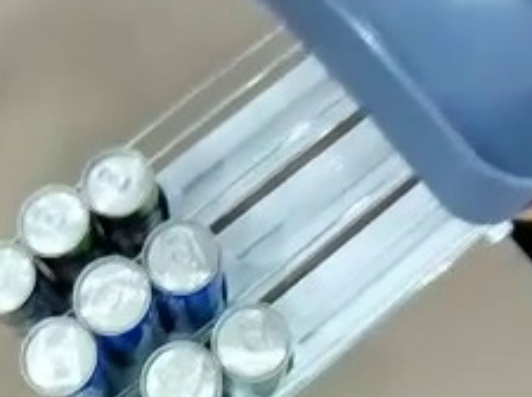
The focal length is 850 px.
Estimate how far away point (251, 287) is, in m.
0.692
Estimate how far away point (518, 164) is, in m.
0.449
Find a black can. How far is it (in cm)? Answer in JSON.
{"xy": [121, 190], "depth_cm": 59.6}
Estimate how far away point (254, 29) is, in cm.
75.5
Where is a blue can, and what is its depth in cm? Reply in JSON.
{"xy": [65, 372], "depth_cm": 55.1}
